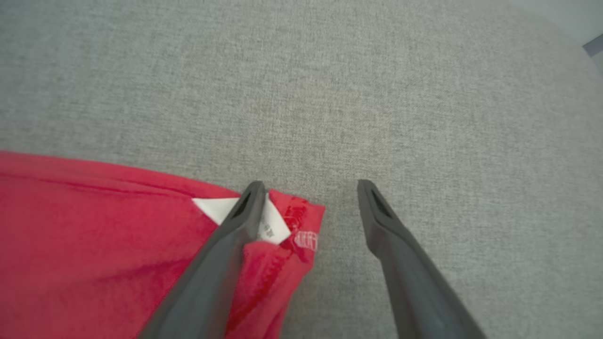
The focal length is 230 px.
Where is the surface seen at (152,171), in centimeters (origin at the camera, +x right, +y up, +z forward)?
(-6.3, -0.1, 9.7)

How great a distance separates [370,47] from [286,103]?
0.216ft

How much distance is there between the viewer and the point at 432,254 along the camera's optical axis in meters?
0.11

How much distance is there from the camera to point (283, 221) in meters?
0.10

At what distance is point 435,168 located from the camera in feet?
0.40

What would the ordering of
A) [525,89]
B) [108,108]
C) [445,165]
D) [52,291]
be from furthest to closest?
[525,89], [445,165], [108,108], [52,291]

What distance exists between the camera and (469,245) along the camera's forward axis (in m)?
0.12

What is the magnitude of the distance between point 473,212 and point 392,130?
0.06 m

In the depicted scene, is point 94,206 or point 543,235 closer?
point 94,206

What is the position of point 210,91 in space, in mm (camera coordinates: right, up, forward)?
(-44, 38, 112)

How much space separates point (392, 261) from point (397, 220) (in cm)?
1.7

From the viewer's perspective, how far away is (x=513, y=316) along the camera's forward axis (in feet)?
0.36

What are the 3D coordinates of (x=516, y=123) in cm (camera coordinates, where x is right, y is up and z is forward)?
(13.6, 2.9, 14.4)

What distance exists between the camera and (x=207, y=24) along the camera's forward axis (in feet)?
0.41

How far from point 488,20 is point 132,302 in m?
0.28

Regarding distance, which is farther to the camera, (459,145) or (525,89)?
(525,89)

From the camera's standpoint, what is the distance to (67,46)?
10.7 cm

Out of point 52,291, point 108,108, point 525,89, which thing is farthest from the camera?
point 525,89

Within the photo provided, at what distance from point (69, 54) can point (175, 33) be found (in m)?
0.05

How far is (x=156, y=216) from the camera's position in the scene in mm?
92

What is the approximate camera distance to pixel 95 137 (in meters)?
0.10

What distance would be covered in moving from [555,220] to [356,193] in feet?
0.41

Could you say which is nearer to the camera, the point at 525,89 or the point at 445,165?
the point at 445,165
